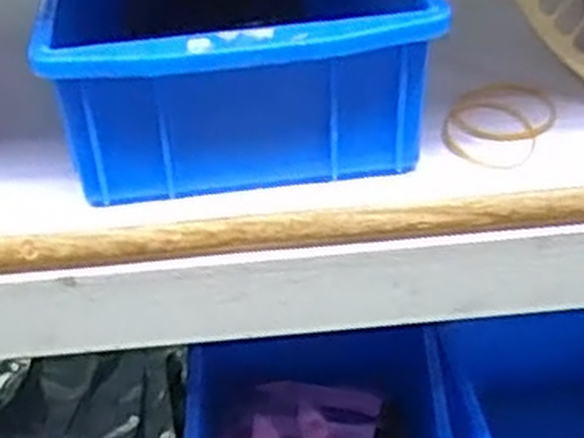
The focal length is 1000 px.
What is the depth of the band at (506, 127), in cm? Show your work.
Opposite edges: (442, 125), (553, 125)
Actual size: about 4.2 cm
Size in the image = 553 - 442 = 111 px
Depth = focal length * actual size / size in the image = 1000 * 4.2 / 111 = 37.8 cm
